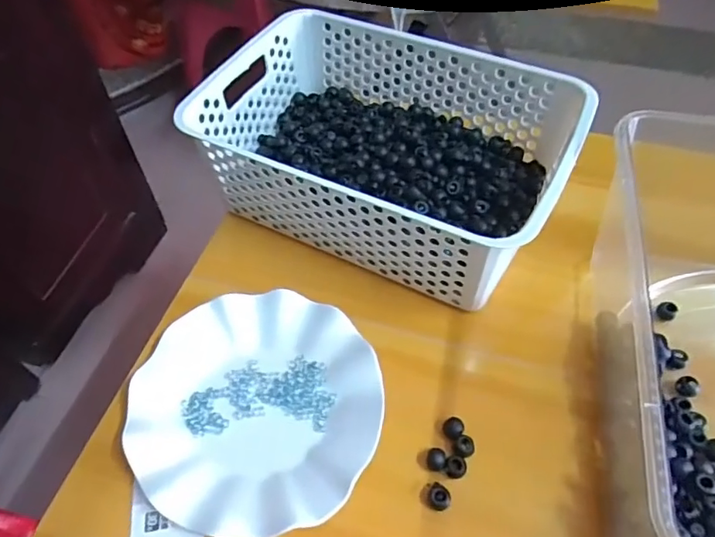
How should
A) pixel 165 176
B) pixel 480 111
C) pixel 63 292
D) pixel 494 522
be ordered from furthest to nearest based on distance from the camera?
pixel 165 176 > pixel 63 292 > pixel 480 111 > pixel 494 522

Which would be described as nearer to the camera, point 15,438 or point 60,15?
point 60,15

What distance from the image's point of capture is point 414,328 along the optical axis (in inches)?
17.95

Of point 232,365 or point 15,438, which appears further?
point 15,438

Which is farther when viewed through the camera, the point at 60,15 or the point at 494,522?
the point at 60,15

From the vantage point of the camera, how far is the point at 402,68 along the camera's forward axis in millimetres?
537

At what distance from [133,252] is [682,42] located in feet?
6.39

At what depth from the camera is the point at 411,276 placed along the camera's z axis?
1.499 ft

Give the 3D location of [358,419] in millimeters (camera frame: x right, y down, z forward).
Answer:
(1, 110, 396)

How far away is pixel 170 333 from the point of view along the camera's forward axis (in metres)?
0.43

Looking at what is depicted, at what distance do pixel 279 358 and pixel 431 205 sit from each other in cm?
17.9

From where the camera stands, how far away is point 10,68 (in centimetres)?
71.1

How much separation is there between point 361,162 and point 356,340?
169 mm

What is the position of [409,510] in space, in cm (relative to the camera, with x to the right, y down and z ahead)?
(3.7, 16.9, 38.1)

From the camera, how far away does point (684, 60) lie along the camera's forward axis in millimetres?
1936

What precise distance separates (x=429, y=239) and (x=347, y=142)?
0.17 meters

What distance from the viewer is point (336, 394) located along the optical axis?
1.359ft

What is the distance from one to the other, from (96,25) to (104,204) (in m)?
0.67

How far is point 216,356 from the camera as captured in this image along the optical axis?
43.3cm

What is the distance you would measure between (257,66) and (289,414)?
328 millimetres

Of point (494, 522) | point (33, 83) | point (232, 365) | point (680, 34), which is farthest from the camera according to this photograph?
point (680, 34)

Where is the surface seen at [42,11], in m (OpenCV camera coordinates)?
(-0.423, -0.346, 0.727)

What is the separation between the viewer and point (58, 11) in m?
0.75
